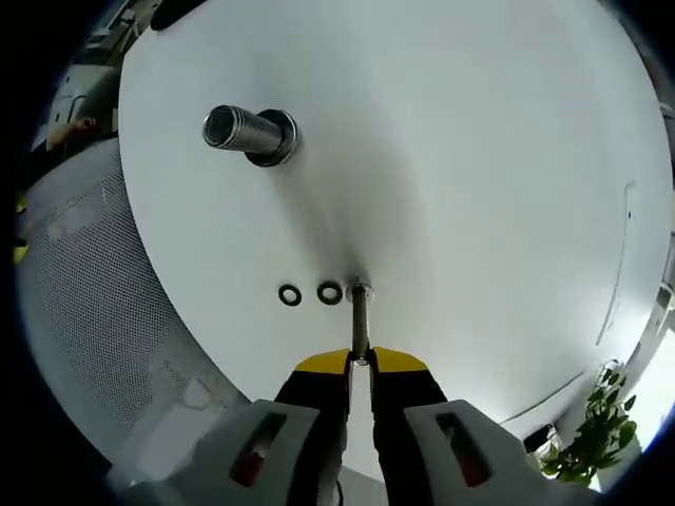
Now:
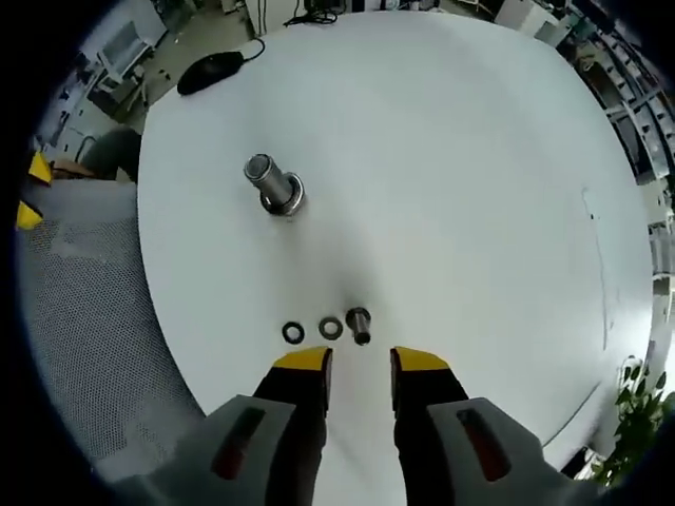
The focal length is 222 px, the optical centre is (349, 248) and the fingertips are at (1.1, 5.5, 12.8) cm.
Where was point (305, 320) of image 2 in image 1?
[301, 283]
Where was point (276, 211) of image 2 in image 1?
[266, 161]
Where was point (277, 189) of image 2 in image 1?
[261, 136]
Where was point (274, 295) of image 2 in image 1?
[267, 258]
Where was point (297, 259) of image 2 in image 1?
[292, 217]
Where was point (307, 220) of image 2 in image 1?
[303, 169]
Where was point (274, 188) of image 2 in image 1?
[256, 137]
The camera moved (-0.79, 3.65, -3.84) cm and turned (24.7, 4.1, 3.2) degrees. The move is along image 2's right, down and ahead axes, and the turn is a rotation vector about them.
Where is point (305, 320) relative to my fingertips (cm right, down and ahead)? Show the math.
Same point in image 1: (301, 283)
Lens distortion: small
With the camera's turn undone = (301, 283) rotated by (-24.7, -4.1, -3.2) degrees = (278, 402)
Shift in y = 402 - 320 = 82 px
Pixels from centre = 402 - 248 = 154 px
Depth = (focal length · move down - pixels from centre · move ahead) / shift = (222 · 3.65 - 154 · (-3.84)) / 82 = (810.3 - (-591.36)) / 82 = 1401.66 / 82 = 17.1 cm
Right of the camera ≈ -3.6 cm
Down from the camera ≈ 5.9 cm
From the fingertips = (right, down, depth) - fingertips = (-3.6, 5.9, 17.1) - (1.1, 5.5, 12.8) = (-4.7, 0.4, 4.3) cm
Would the fingertips close on that exact spot? no
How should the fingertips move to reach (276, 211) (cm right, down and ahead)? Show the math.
Same point in image 1: (266, 161)
Lens distortion: too large to triangulate
Depth by eye ≈ 17.1 cm
Right of the camera ≈ -5.9 cm
Down from the camera ≈ -3.0 cm
From the fingertips = (right, down, depth) - fingertips = (-5.9, -3.0, 17.1) - (1.1, 5.5, 12.8) = (-7.0, -8.5, 4.3) cm
Would the fingertips close on that exact spot? no
